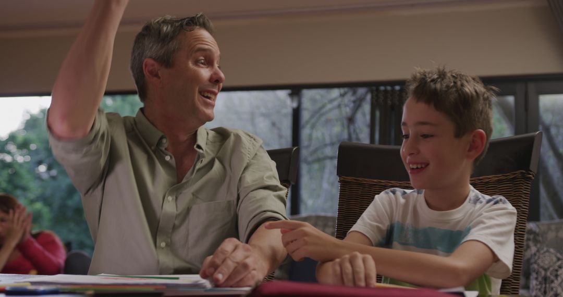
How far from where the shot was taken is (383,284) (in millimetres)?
812

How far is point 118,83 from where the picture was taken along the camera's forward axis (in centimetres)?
573

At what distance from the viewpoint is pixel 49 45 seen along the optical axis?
598 centimetres

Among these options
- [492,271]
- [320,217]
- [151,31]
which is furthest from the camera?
[320,217]

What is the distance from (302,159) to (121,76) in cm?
208

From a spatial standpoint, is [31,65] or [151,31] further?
[31,65]

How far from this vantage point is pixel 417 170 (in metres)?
1.23

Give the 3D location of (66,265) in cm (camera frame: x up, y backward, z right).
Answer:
(-90, -426, -166)

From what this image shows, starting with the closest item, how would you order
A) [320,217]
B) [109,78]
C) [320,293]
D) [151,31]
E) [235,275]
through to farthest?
[320,293]
[235,275]
[151,31]
[320,217]
[109,78]

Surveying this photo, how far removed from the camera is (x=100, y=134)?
1.20 metres

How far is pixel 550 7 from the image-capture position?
470 centimetres

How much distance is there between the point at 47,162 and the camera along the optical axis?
6.31 meters

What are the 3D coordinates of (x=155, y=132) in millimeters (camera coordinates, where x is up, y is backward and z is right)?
(39, -1362, -312)

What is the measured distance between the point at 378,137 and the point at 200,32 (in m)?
3.78

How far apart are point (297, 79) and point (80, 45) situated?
4351 mm

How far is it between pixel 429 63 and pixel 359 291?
15.2 feet

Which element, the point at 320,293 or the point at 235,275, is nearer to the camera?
the point at 320,293

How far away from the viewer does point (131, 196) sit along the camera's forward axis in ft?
4.03

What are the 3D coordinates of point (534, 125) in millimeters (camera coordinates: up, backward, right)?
(196, -4770, 2186)

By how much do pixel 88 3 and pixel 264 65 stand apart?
1.82 metres

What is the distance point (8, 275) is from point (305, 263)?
10.5 ft

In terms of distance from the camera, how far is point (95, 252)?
4.09 ft

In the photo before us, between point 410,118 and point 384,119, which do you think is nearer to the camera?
point 410,118
